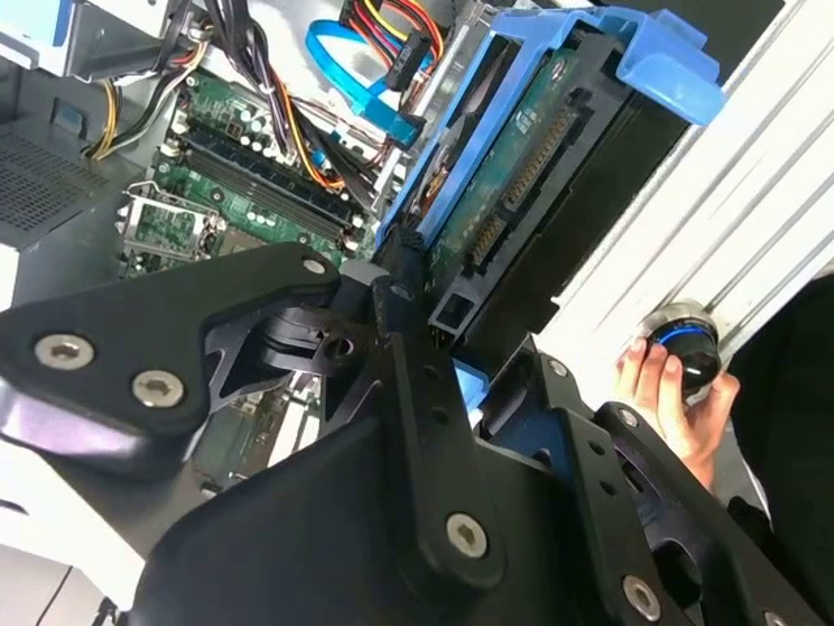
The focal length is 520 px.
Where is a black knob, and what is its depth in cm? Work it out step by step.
Position in the image: (691, 339)
Opposite edges: (672, 321), (711, 379)
Apparent size = √((711 − 672)² + (379 − 321)²) = 70 px
Physical size ≈ 6.0 cm
Distance from the camera = focal length × physical size / apparent size = 520 × 6.0 / 70 = 44.6 cm
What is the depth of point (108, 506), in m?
0.059
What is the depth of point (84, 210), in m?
0.335
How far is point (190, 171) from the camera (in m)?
0.399
